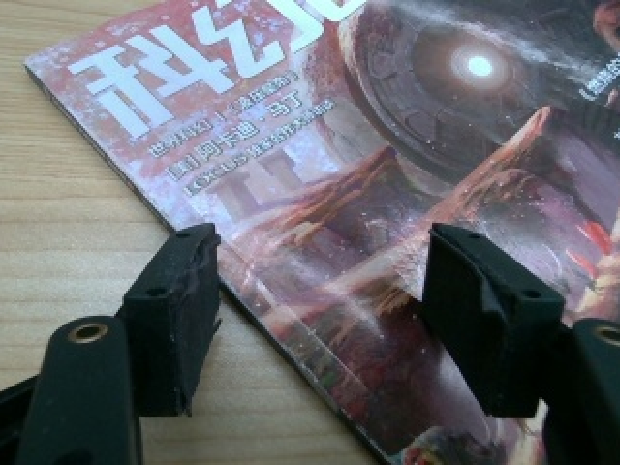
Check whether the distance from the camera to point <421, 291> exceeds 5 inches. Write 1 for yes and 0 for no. 0
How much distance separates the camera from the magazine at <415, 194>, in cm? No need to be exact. 12 centimetres
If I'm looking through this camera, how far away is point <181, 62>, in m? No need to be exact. 0.14 metres
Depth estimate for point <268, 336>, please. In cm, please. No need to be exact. 9 centimetres
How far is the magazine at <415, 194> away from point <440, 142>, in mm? 29 millimetres
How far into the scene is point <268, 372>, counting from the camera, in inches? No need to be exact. 4 inches
